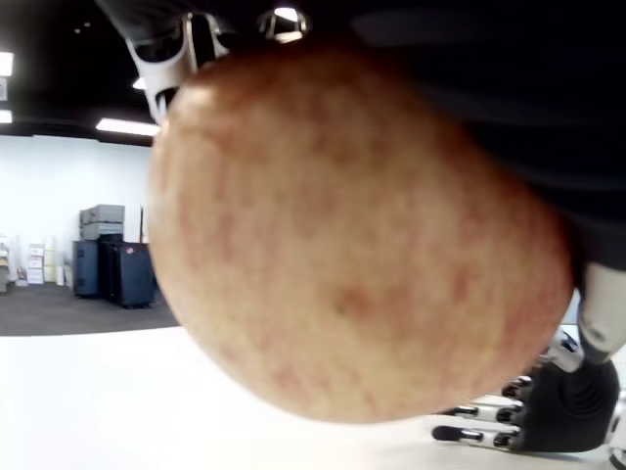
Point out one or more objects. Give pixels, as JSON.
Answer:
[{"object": "apple", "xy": [342, 245]}]

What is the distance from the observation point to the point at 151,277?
12.154ft
